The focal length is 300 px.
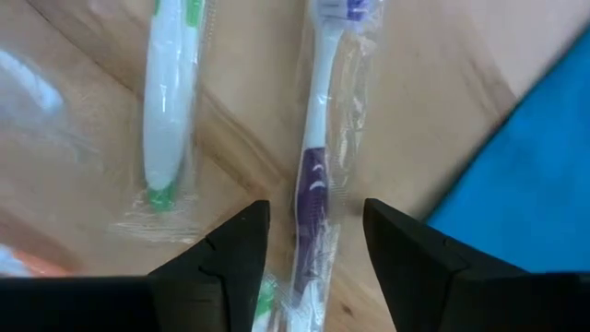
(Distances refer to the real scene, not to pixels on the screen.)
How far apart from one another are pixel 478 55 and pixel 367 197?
0.05 m

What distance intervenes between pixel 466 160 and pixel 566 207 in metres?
0.04

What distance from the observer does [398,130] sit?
9.2 cm

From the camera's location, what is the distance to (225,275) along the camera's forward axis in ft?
0.20

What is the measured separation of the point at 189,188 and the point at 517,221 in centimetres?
11.3

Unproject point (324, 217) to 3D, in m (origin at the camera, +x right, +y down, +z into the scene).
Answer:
(0.010, 0.018, 0.098)

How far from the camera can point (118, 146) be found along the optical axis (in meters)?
0.09

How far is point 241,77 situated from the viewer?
83 millimetres

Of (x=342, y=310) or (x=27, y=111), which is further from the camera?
(x=342, y=310)

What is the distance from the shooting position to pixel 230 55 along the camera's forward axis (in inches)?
3.20

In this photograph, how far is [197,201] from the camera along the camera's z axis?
3.73 inches

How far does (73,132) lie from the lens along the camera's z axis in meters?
0.08

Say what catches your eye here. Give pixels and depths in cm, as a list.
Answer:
- purple-handled toothbrush (313, 175): 9.2 cm

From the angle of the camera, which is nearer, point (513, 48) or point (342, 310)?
point (513, 48)

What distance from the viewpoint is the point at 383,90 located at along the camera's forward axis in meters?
0.09

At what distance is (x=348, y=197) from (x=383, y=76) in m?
0.04

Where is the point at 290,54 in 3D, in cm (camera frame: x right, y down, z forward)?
(0.0, -3.0, 8.2)
